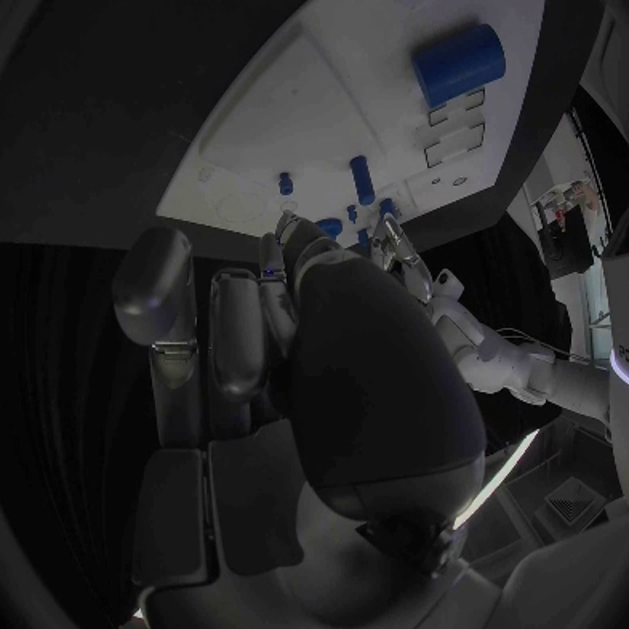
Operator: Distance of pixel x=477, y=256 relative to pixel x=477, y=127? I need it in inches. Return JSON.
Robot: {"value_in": 52.4}
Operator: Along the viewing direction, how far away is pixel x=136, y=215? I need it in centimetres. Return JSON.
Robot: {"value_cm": 19.3}
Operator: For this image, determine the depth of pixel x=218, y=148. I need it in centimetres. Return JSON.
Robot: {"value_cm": 13.1}
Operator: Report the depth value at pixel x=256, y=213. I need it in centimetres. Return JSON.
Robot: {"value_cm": 26.5}
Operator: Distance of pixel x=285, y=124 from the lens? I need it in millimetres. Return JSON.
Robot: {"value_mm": 128}
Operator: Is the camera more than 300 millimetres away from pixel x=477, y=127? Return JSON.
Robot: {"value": false}
